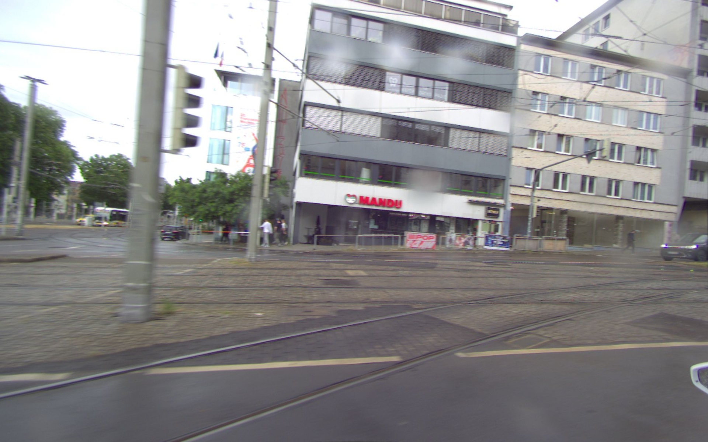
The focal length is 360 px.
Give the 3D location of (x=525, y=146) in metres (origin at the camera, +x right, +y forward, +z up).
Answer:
(12.54, 26.93, 5.49)

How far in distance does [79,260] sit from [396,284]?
31.1 ft

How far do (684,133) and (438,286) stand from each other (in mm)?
33667

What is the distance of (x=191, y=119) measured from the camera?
488cm

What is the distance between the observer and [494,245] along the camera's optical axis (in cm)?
2319

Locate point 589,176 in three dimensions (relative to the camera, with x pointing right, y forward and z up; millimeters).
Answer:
(18153, 28324, 3503)

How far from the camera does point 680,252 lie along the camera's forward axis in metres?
19.8

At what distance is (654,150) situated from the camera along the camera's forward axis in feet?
96.6

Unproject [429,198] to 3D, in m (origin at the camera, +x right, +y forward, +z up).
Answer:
(5.09, 25.49, 1.72)

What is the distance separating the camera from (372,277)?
361 inches

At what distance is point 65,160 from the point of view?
69.5 metres

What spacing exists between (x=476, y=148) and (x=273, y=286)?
2227 cm

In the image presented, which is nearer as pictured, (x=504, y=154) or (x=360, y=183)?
(x=360, y=183)

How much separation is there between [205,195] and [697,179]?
3989cm

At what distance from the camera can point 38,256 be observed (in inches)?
443

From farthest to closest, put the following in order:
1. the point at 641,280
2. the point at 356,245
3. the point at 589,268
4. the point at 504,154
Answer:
the point at 504,154
the point at 356,245
the point at 589,268
the point at 641,280

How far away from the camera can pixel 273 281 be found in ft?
26.9

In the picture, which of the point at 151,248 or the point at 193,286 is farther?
the point at 193,286

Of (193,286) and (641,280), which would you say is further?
(641,280)

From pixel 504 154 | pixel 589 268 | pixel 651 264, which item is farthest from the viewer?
pixel 504 154

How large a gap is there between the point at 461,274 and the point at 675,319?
483 cm

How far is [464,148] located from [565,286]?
18.7 meters

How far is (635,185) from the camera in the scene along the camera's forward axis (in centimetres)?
2926
